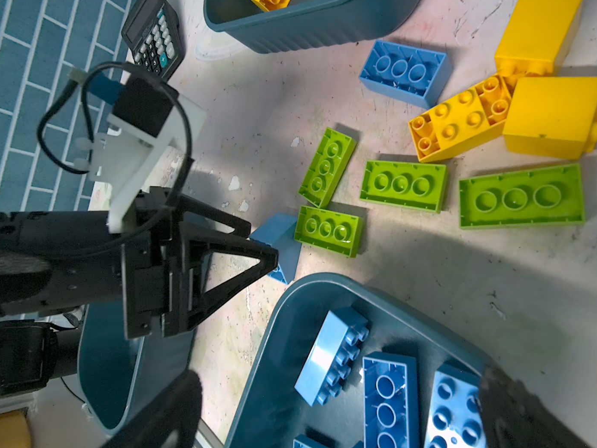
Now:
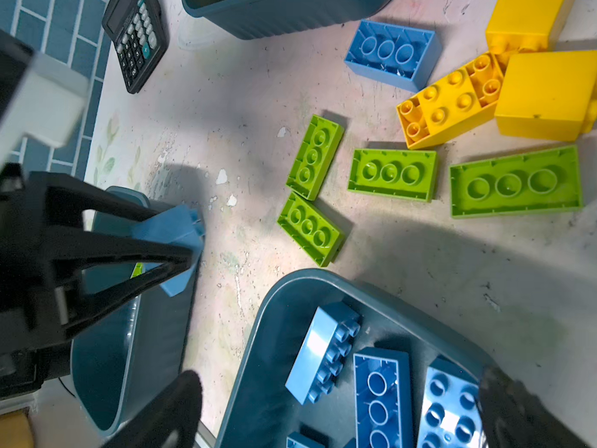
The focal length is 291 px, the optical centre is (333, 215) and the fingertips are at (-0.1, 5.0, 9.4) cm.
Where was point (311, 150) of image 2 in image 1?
[324, 161]
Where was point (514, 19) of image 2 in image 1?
[522, 45]
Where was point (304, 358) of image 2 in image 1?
[313, 361]
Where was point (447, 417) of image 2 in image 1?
[454, 420]
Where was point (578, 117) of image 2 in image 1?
[581, 138]
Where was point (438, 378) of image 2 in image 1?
[445, 382]
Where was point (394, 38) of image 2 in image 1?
[407, 57]
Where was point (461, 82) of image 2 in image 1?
[471, 101]
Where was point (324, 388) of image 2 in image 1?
[332, 391]
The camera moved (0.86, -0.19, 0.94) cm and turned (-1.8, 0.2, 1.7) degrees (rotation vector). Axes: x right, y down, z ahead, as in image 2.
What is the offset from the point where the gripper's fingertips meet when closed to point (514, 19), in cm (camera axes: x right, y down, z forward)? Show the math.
Same point in image 1: (522, 45)
Lens distortion: small
Without the rotation = (522, 45) rotated by (1.8, -0.2, -1.7) degrees = (519, 27)
Disparity in y = 27 - 19 = 8 px, too small to triangulate
Estimated depth ~ 15.6 cm
Right of the camera ~ 9.7 cm
Down from the camera ~ -9.9 cm
From the fingertips = (right, down, depth) - fingertips = (9.7, -9.9, 15.6) - (-0.1, 5.0, 9.4) = (9.8, -14.9, 6.2) cm
Would closing now pinch that exact spot? no
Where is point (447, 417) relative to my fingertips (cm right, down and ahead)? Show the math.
Same point in image 1: (454, 420)
Lens distortion: small
Without the rotation = (454, 420) rotated by (1.8, -0.2, -1.7) degrees = (456, 403)
Disparity in y = 403 - 417 = -14 px
Pixels from centre = 403 - 215 = 188 px
Depth = (focal length * move down - pixels from centre * move ahead) / disparity = (291 * (-0.19) - 188 * 0.94) / (-14) = (-55.29 - 176.72) / (-14) = -232.01 / (-14) = 16.6 cm
Right of the camera ~ 6.5 cm
Down from the camera ~ 10.7 cm
From the fingertips = (right, down, depth) - fingertips = (6.5, 10.7, 16.6) - (-0.1, 5.0, 9.4) = (6.6, 5.7, 7.2) cm
Would closing now pinch that exact spot? no
